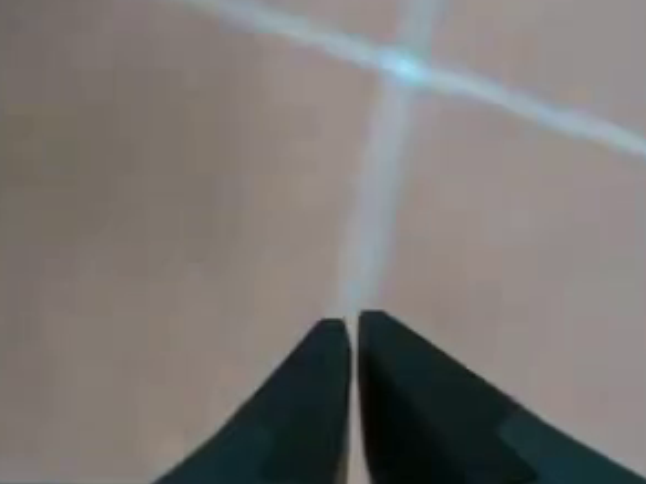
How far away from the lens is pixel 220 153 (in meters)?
0.207

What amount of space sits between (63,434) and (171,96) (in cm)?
9.8

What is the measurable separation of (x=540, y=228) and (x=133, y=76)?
13.4 cm

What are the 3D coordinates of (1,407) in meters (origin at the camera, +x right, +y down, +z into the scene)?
(-0.081, 0.042, 0.178)

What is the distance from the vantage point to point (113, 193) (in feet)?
0.645

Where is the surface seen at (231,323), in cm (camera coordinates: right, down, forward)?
(-2.6, 2.3, 19.9)

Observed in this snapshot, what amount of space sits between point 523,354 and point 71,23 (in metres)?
0.166

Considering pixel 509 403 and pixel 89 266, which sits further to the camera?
pixel 89 266

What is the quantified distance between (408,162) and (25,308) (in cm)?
11.8

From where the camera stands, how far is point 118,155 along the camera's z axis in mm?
199

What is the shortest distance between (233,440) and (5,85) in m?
0.163

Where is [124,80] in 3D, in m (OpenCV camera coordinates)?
(-0.057, -0.047, 0.203)

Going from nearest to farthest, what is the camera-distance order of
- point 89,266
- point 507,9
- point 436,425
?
point 436,425 < point 89,266 < point 507,9

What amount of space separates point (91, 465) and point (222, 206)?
0.253ft

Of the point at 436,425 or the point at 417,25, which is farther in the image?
the point at 417,25

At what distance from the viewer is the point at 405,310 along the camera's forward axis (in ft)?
0.697

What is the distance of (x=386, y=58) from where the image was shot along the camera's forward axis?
22.6cm

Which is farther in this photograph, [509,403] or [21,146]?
[21,146]

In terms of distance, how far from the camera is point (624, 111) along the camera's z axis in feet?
0.808

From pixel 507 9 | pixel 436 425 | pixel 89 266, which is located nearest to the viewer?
pixel 436 425

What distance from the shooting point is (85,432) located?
0.601ft

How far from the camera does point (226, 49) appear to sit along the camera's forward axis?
0.213 metres

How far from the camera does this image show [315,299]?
0.677ft
